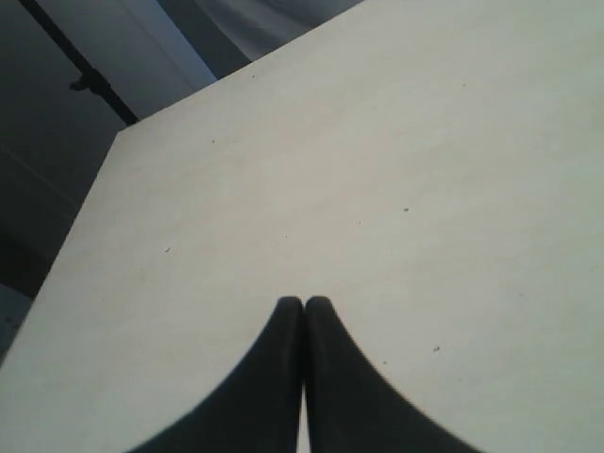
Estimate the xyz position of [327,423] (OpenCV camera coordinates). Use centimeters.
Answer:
(0.4, 3.0, 6.5)

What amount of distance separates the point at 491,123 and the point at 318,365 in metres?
0.314

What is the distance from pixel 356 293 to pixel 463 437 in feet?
0.351

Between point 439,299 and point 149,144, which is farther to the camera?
point 149,144

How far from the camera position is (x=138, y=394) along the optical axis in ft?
1.114

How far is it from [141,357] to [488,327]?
0.844ft

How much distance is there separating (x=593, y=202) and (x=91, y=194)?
562 mm

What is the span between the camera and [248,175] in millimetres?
465

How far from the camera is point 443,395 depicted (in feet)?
0.785

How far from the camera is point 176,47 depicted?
102.6 cm

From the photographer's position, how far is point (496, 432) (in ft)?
0.714

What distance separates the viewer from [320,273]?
33.4cm

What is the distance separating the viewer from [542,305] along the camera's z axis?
0.246 m

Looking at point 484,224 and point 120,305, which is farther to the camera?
point 120,305

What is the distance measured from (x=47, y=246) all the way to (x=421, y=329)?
159.5 cm

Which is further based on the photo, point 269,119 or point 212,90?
point 212,90

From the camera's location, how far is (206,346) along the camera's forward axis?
339 millimetres

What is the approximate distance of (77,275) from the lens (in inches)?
19.40

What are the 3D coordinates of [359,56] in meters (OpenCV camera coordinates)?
(0.064, -0.164, 0.513)

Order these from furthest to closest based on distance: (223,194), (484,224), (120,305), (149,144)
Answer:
(149,144) → (223,194) → (120,305) → (484,224)

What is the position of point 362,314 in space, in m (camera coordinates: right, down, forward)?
(0.039, 0.069, 0.293)

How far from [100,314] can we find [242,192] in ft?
0.558

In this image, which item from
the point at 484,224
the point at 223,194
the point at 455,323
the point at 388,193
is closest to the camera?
the point at 455,323
